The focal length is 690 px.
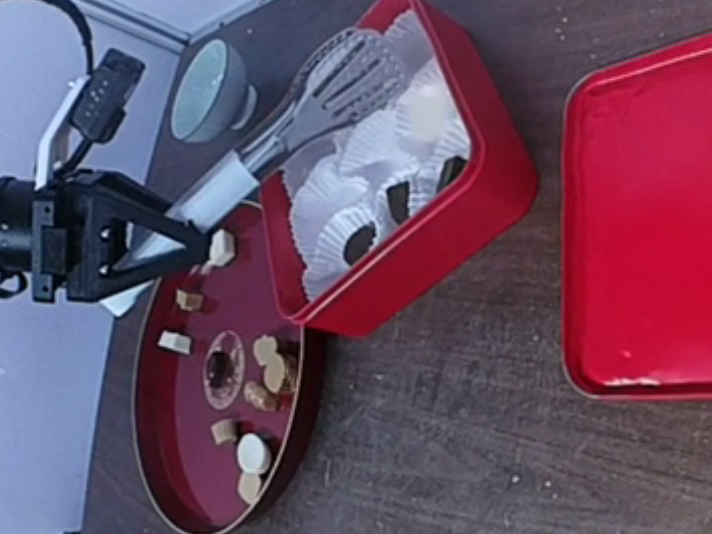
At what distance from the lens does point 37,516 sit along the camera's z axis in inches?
32.47

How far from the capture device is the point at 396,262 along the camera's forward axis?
1.336 ft

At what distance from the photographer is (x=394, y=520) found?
414 mm

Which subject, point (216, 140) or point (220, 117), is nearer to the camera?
point (220, 117)

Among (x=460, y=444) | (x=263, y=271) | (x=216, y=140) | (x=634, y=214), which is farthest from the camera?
(x=216, y=140)

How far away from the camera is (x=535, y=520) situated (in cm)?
33.8

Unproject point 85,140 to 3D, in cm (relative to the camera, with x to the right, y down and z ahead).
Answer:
(-16.1, -7.5, 38.2)

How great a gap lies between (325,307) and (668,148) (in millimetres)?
227

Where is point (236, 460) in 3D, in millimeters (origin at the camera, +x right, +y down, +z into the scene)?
(-102, 163, 560)

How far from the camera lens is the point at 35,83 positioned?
0.832 meters

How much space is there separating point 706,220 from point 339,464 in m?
0.292

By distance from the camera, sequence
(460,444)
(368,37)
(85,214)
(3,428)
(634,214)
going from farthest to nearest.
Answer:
(3,428), (368,37), (460,444), (85,214), (634,214)

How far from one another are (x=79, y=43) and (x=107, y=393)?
47.5 centimetres

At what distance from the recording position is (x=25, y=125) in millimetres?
823

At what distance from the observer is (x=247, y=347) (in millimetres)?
585

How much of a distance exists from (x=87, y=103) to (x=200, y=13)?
56.6 centimetres

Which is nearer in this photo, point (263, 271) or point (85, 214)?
point (85, 214)

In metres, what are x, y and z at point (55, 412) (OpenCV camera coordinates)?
(-0.405, 0.192, 0.845)

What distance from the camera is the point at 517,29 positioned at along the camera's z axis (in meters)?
0.434

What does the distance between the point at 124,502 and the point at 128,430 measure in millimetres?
85

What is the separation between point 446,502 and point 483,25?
323 mm

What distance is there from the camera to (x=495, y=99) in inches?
15.95

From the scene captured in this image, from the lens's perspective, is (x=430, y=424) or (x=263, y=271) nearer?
(x=430, y=424)
